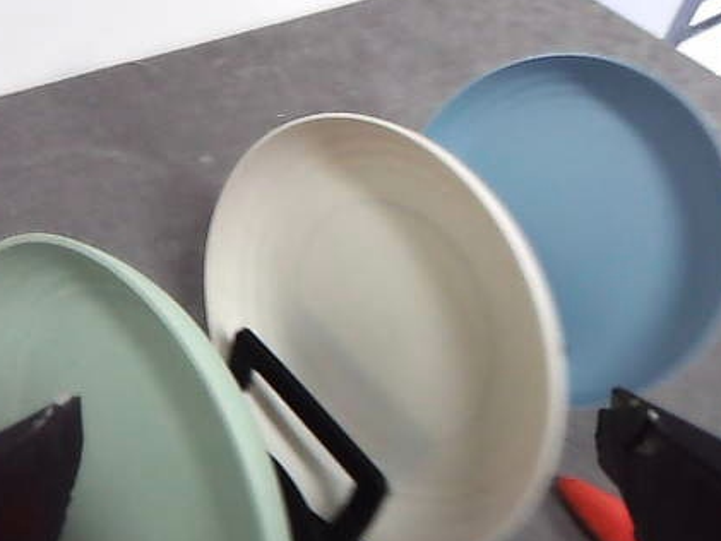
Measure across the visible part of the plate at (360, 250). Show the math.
Physical size ~ 19.7 cm
Edges: (260, 142), (533, 509)
Size in the image = sqrt((533 - 260)**2 + (509 - 142)**2) = 457 px
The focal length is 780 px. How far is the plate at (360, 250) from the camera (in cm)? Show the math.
Distance from the camera = focal length * physical size / size in the image = 780 * 19.7 / 457 = 33.6 cm
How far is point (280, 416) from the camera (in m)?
0.402
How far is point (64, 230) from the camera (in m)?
0.514
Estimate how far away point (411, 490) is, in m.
0.356
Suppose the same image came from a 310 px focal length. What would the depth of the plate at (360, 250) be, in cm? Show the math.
Distance from the camera = focal length * physical size / size in the image = 310 * 19.7 / 457 = 13.4 cm
